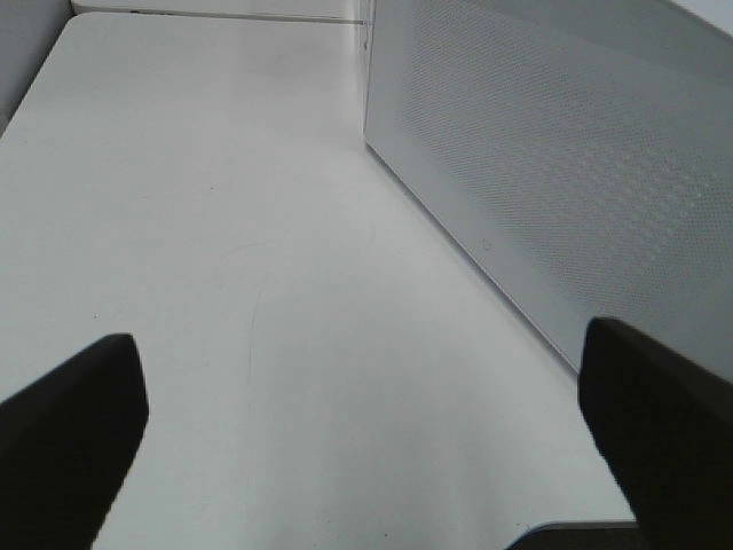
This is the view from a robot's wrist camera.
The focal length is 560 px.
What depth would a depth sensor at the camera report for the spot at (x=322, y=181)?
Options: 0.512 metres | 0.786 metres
0.512 metres
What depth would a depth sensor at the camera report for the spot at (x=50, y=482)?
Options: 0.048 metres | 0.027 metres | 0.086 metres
0.086 metres
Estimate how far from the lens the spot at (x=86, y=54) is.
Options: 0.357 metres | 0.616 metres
0.616 metres
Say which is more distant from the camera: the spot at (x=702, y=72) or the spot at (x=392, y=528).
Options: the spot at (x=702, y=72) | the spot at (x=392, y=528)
the spot at (x=392, y=528)
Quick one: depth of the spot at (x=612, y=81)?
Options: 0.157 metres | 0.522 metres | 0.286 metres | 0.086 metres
0.286 metres
